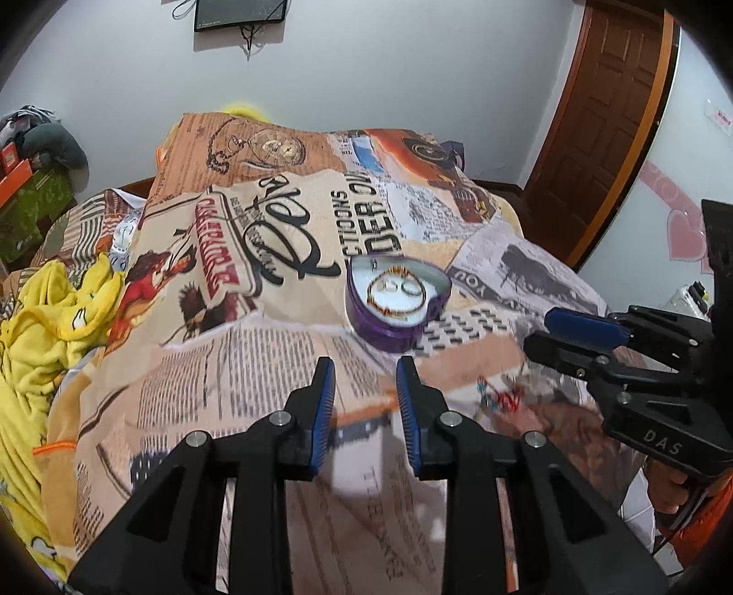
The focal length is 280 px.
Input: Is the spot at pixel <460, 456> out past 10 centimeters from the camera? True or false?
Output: False.
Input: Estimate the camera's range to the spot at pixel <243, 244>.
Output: Around 28.5 centimeters.
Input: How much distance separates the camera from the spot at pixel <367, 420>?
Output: Around 16.3 centimeters.
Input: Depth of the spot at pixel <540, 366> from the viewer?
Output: Around 23.1 centimeters.
